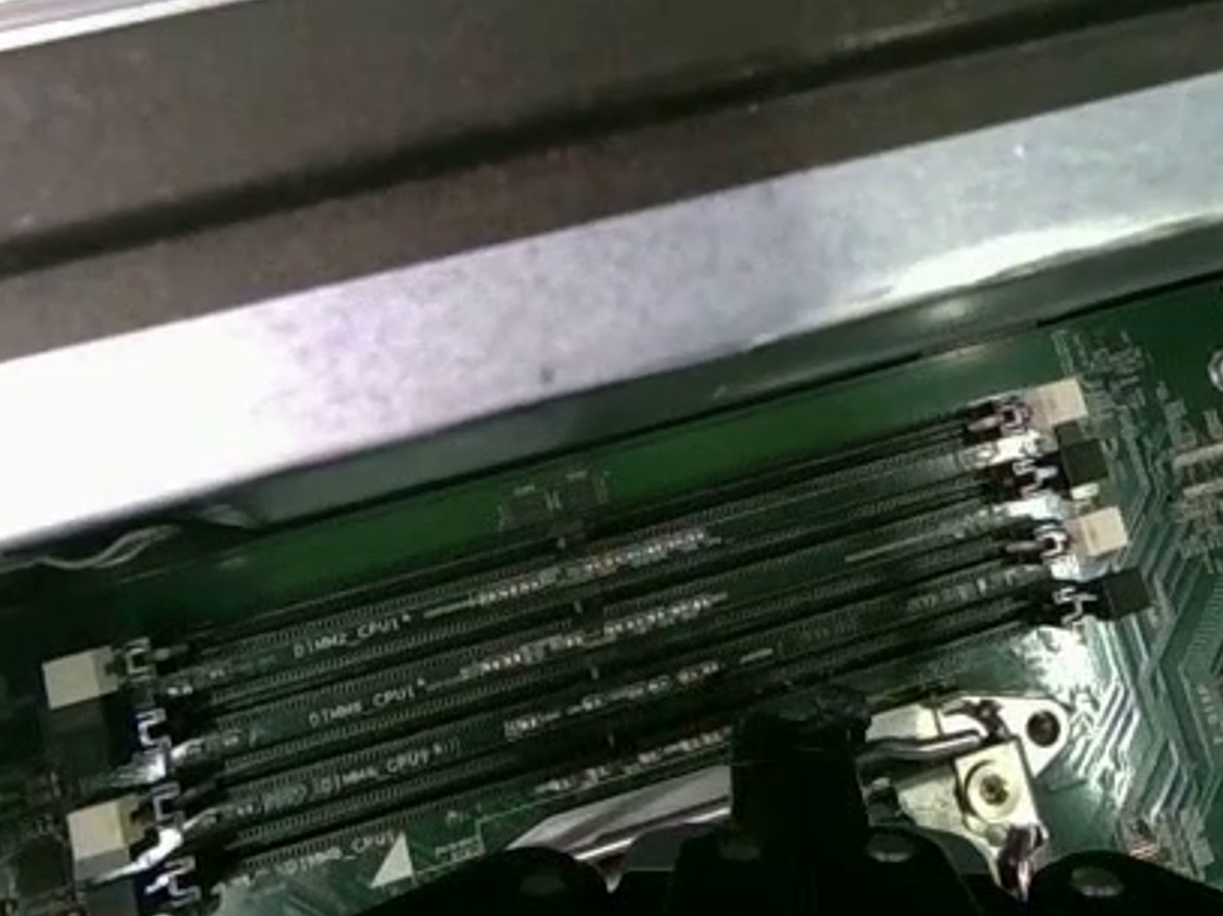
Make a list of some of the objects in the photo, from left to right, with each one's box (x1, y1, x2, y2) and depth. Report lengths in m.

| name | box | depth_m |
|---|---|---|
| black memory slot | [162, 420, 968, 697] | 0.188 |
| black memory slot | [177, 514, 1004, 781] | 0.182 |
| black memory slot | [195, 475, 983, 718] | 0.190 |
| black memory slot | [216, 568, 1058, 874] | 0.194 |
| metal screw | [868, 832, 920, 865] | 0.112 |
| metal screw | [965, 763, 1016, 820] | 0.186 |
| metal screw | [1070, 865, 1124, 898] | 0.105 |

